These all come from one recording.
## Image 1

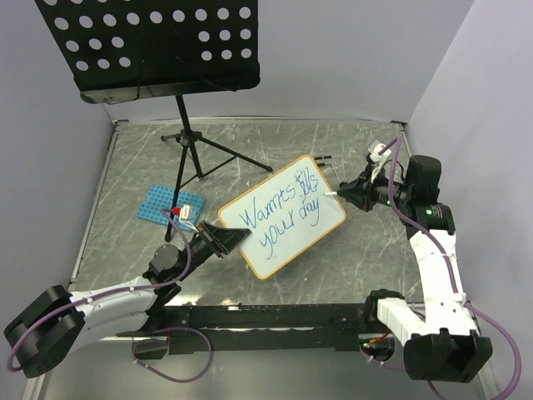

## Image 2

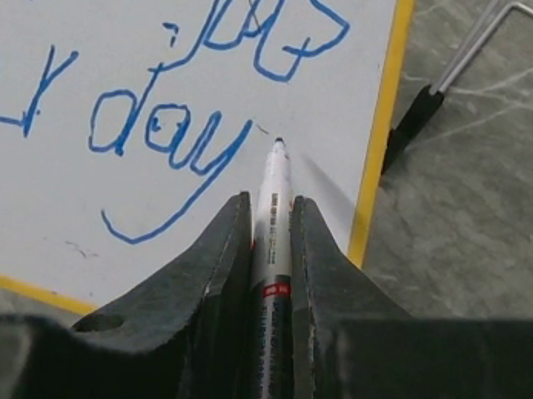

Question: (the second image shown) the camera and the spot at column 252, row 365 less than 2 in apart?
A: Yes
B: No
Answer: B: No

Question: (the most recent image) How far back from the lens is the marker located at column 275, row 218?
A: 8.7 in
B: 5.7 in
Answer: B: 5.7 in

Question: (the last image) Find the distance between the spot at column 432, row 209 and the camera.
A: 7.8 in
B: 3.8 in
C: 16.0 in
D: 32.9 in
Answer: C: 16.0 in

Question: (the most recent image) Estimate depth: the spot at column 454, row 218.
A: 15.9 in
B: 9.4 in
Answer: A: 15.9 in

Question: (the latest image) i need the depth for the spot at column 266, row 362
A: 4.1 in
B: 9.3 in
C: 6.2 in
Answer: A: 4.1 in

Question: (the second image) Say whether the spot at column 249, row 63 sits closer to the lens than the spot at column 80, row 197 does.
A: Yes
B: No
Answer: A: Yes

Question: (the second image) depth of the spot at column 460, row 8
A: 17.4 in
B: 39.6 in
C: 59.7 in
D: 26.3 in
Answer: A: 17.4 in

